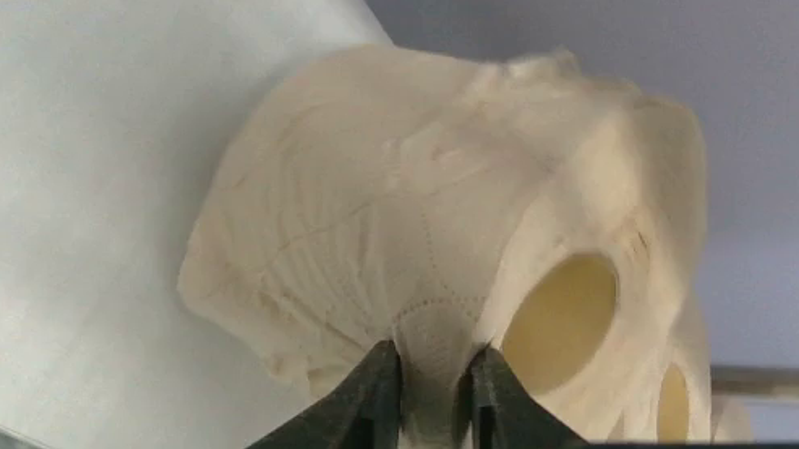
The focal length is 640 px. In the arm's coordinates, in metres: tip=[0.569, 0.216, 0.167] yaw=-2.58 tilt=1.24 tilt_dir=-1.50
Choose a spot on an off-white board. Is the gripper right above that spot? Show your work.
Off-white board: pixel (80, 138)
Where the gripper would land: (222, 348)
Offset right in the picture ≈ -0.048 m
Offset up in the picture ≈ 0.056 m
Picture right, in the arm's axes = (cos(yaw), sin(yaw)) = (cos(-2.58), sin(-2.58)) = (-0.846, -0.533)
Picture up, in the arm's axes = (-sin(yaw), cos(yaw)) = (0.533, -0.846)
Move = offset right · picture right + offset up · picture up = -0.048 · (-0.846, -0.533) + 0.056 · (0.533, -0.846) = (0.070, -0.022) m
Goal = tip + move = (0.569, 0.216) + (0.070, -0.022) = (0.639, 0.194) m
Length of the move = √(0.070² + (-0.022)²) = 0.073 m
Lined up (within 0.02 m)? 0.073 ≥ 0.02, so no
